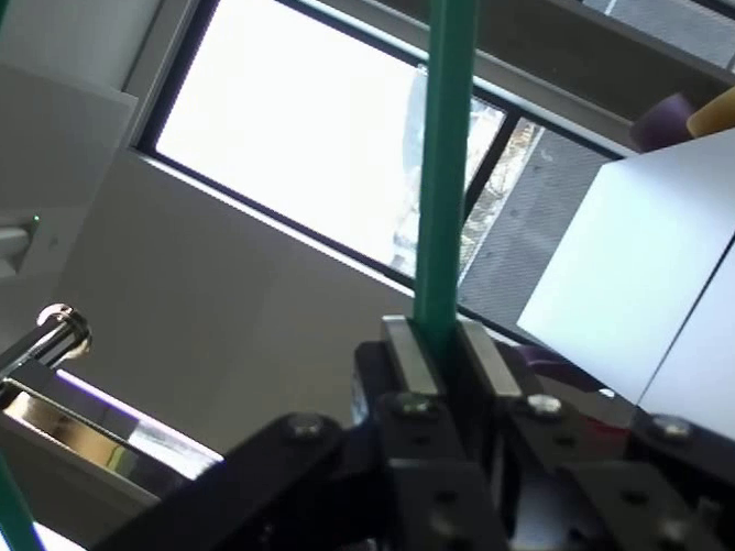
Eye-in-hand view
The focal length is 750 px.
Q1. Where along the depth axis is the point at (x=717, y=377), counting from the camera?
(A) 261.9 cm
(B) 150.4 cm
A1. B

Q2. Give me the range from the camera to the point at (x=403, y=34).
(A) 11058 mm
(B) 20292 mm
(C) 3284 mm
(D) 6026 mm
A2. C

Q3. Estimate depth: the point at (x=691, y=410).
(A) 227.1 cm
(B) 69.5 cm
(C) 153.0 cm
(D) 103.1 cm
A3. C

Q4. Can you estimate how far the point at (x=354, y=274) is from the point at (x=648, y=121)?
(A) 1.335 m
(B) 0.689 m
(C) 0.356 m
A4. A

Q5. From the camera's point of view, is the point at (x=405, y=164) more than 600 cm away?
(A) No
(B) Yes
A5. A

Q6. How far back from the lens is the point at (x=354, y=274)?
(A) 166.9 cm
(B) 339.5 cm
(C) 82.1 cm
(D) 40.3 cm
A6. B

